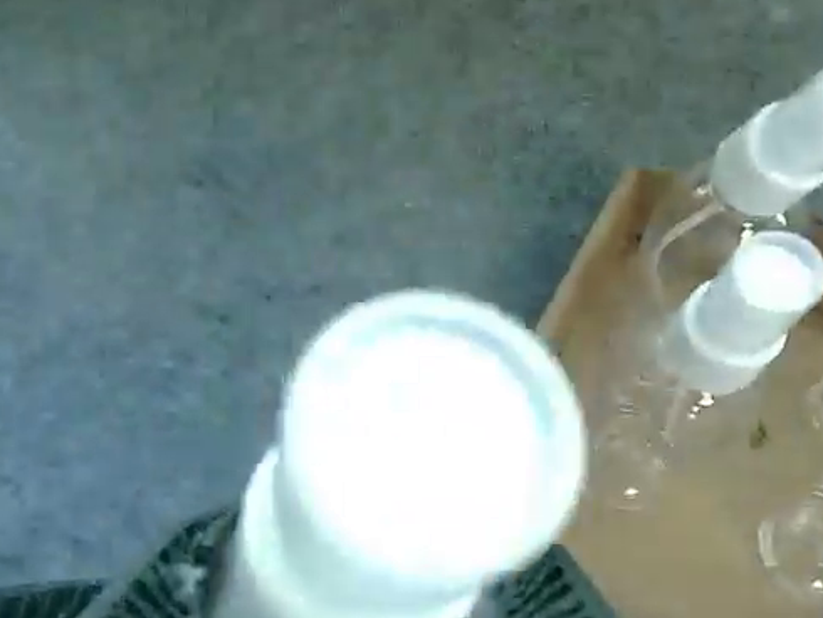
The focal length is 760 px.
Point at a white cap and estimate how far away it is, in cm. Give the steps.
Pixel: (728, 331)
Edges: (681, 381), (810, 243)
Size in the image = √((810 − 681)² + (381 − 243)²) = 189 px
Physical size ≈ 4.2 cm
Depth = focal length × physical size ÷ size in the image = 760 × 4.2 ÷ 189 = 16.9 cm
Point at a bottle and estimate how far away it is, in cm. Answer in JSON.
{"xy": [660, 412], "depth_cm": 28.7}
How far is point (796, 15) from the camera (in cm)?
33.9
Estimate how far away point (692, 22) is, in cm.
34.6
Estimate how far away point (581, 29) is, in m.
0.354
